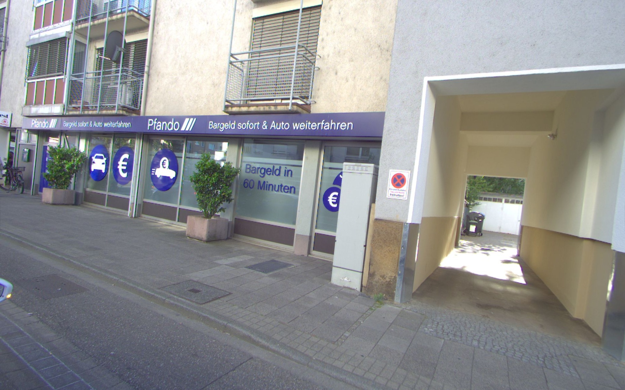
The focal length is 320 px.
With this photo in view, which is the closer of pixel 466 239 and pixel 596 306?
pixel 596 306

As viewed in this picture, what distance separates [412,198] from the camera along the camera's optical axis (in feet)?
14.9

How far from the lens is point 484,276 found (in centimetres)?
743

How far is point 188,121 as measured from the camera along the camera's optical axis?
8.06 m

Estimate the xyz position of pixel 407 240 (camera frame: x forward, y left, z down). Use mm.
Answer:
(4511, -1309, 493)

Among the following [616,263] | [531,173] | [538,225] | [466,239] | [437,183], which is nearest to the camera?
[616,263]

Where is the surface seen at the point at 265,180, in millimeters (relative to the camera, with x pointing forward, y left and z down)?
(7832, 1189, -556)

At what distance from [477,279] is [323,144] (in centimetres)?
443

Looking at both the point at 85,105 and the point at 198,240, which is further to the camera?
the point at 85,105

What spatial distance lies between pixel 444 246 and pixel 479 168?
6184 millimetres

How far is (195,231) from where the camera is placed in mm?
7251

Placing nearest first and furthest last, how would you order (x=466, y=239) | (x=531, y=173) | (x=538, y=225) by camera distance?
(x=538, y=225) < (x=531, y=173) < (x=466, y=239)

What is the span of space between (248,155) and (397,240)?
4937mm

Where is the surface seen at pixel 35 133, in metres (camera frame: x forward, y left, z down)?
(12.57, 10.89, -2.64)

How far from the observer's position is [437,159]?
6.00 m

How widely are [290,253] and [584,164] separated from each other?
550 cm

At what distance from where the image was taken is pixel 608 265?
4.33 metres

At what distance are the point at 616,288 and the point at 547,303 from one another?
2259 mm

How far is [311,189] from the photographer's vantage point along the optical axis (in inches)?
271

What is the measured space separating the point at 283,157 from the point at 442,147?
5181 mm

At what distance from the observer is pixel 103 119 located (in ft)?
32.3

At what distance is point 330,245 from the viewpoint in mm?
6725

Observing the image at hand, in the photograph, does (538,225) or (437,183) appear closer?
(437,183)
